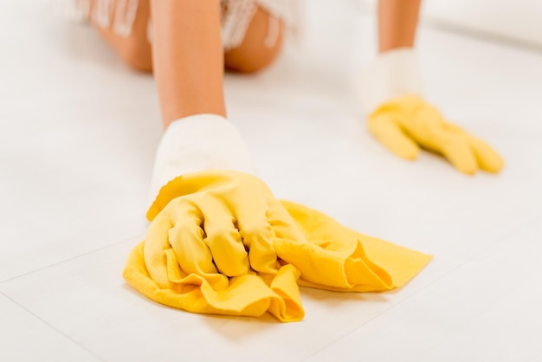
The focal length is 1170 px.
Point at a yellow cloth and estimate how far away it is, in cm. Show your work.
Pixel: (253, 251)
Edge pixels: (144, 241), (424, 264)
Span in the image = √((424 - 144)² + (264 - 241)²) = 281 px
Actual span ≈ 31.0 cm
Depth = focal length × actual span / span in the image = 1170 × 31.0 / 281 = 129.1 cm
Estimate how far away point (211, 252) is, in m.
1.280
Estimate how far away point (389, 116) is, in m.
1.818
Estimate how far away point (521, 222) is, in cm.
154.3
